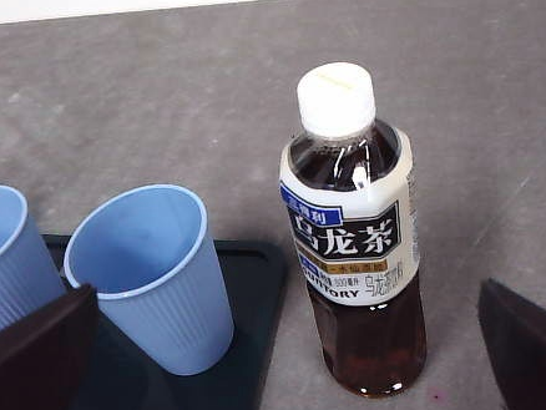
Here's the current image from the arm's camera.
Q: Tell me the gap between the fingertips and the bottle located at [348, 186]. I need it in inches.
A: 4.1 inches.
Q: Does the end effector need a leftward or rightward shift to align with the white cap located at [334, 92]?
A: Right.
Q: Let me know the depth of the white cap located at [334, 92]. I need it in inches.
A: 8.5 inches.
